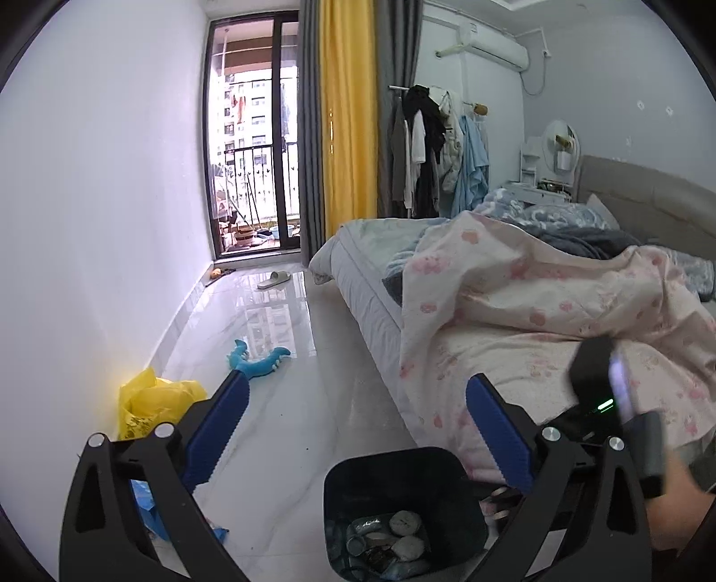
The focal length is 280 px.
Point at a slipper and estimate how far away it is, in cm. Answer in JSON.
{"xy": [277, 277], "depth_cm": 176.5}
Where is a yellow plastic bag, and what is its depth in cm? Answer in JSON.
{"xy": [150, 401], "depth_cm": 59.2}
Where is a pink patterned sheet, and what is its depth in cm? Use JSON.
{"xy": [498, 304], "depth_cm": 40.6}
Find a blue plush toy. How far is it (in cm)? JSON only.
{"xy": [264, 366], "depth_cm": 96.6}
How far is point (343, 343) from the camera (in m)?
1.146
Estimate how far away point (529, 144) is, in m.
2.060
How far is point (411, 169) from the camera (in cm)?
172.7
